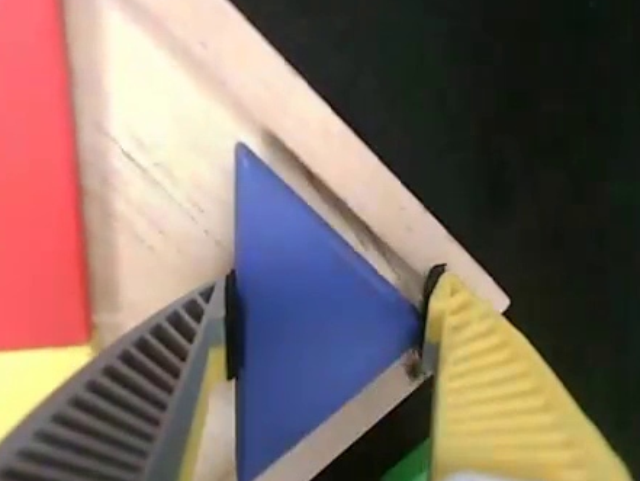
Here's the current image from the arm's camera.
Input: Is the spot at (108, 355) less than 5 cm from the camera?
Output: nope
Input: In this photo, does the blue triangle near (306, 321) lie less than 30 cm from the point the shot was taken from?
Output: yep
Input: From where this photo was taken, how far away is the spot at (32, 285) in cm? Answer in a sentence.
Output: Relative to the camera, the spot at (32, 285) sits at a depth of 11.2 cm.
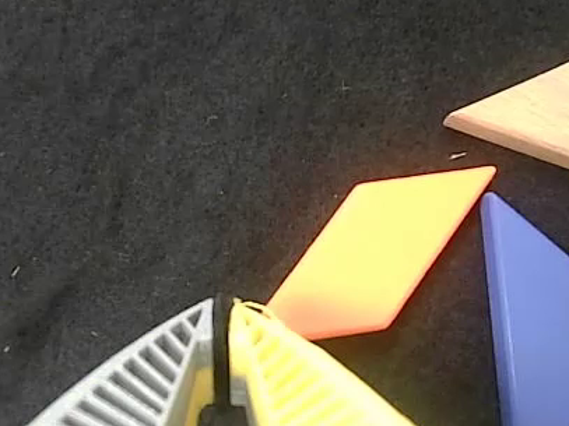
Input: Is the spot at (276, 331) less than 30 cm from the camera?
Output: yep
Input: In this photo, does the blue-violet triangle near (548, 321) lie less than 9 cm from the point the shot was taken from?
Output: nope
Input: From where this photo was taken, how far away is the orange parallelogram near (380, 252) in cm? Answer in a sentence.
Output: Relative to the camera, the orange parallelogram near (380, 252) sits at a depth of 14.8 cm.
